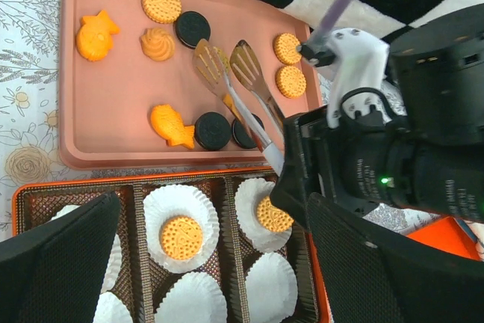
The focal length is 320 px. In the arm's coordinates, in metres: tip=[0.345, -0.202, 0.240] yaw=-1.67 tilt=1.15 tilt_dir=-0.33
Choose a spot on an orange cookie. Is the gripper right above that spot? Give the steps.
Orange cookie: at (181, 232)
Where the gripper would land: (122, 215)
Offset right in the picture ≈ 0.064 m
Offset up in the picture ≈ -0.019 m
Picture right, in the arm's axes = (cos(yaw), sin(yaw)) = (cos(-1.67), sin(-1.67)) = (-0.099, -0.995)
Picture up, in the arm's axes = (-sin(yaw), cos(yaw)) = (0.995, -0.099)
Move = offset right * picture right + offset up * picture up = 0.064 * (-0.099, -0.995) + (-0.019) * (0.995, -0.099) = (-0.025, -0.062) m
Goal = tip + move = (0.345, -0.202) + (-0.025, -0.062) = (0.320, -0.264) m
Length of the move = sqrt((-0.025)^2 + (-0.062)^2) = 0.067 m
Lined up (within 0.02 m)? 0.067 >= 0.02, so no
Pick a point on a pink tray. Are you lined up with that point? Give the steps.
Pink tray: at (115, 87)
Where the gripper would land: (122, 215)
Offset right in the picture ≈ -0.019 m
Offset up in the picture ≈ 0.140 m
Picture right, in the arm's axes = (cos(yaw), sin(yaw)) = (cos(-1.67), sin(-1.67)) = (-0.099, -0.995)
Picture up, in the arm's axes = (-sin(yaw), cos(yaw)) = (0.995, -0.099)
Move = offset right * picture right + offset up * picture up = -0.019 * (-0.099, -0.995) + 0.140 * (0.995, -0.099) = (0.141, 0.005) m
Goal = tip + move = (0.345, -0.202) + (0.141, 0.005) = (0.486, -0.197) m
Length of the move = sqrt(0.141^2 + 0.005^2) = 0.141 m
Lined up (within 0.02 m)? 0.141 >= 0.02, so no
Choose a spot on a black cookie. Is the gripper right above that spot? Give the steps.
Black cookie: at (192, 26)
Where the gripper would land: (122, 215)
Offset right in the picture ≈ 0.064 m
Offset up in the picture ≈ 0.232 m
Picture right, in the arm's axes = (cos(yaw), sin(yaw)) = (cos(-1.67), sin(-1.67)) = (-0.099, -0.995)
Picture up, in the arm's axes = (-sin(yaw), cos(yaw)) = (0.995, -0.099)
Move = offset right * picture right + offset up * picture up = 0.064 * (-0.099, -0.995) + 0.232 * (0.995, -0.099) = (0.225, -0.087) m
Goal = tip + move = (0.345, -0.202) + (0.225, -0.087) = (0.570, -0.289) m
Length of the move = sqrt(0.225^2 + (-0.087)^2) = 0.241 m
Lined up (within 0.02 m)? 0.241 >= 0.02, so no
